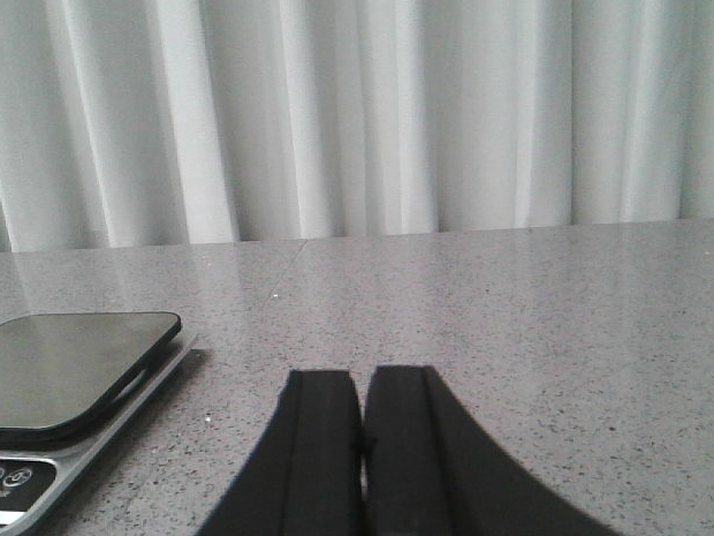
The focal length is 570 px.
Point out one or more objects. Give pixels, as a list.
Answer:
- scale (65, 368)

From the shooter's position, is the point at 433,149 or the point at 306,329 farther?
the point at 433,149

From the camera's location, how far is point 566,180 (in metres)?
0.688

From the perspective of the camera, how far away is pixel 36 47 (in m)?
0.708

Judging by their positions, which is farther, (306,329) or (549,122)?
(549,122)

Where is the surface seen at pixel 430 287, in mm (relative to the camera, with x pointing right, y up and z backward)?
(68, -18, -531)

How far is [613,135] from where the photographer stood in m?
0.671

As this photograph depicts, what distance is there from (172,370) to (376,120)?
0.434 m

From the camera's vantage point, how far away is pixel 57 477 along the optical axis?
26.4 cm

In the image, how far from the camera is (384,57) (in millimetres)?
669

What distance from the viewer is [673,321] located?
43.1 cm

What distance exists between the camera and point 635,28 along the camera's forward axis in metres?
0.628

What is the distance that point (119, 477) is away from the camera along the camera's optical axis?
11.59 inches

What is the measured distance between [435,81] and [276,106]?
196 millimetres

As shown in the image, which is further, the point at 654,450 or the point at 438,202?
the point at 438,202

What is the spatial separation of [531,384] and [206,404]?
203 millimetres

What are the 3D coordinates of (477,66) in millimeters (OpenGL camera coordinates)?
(141, 236, -665)

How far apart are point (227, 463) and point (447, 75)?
526mm
